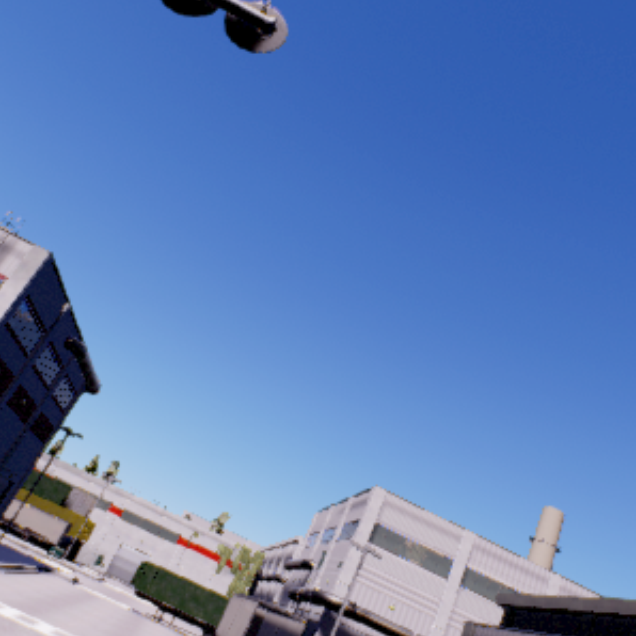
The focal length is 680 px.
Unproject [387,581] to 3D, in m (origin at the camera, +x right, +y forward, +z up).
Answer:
(5.62, 51.75, -19.88)

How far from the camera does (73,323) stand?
49.4 m

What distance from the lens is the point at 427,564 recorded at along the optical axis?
52.8m

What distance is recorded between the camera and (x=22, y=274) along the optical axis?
37.9m

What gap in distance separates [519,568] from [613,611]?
68.6 feet

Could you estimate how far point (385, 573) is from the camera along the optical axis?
2045 inches

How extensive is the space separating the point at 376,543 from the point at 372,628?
6047 mm

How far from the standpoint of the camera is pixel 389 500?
5385 centimetres

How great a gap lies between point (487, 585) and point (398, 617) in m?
7.76

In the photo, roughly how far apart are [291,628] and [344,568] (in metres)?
13.8

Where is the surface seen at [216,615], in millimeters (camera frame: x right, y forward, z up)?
(-7263, 53350, -22581)

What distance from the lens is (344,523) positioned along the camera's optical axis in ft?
196

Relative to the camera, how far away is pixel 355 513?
5758 centimetres

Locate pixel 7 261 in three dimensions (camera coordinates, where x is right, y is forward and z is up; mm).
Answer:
(-16297, 38245, 3070)

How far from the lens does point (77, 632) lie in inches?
1130

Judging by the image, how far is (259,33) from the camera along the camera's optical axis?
758 cm
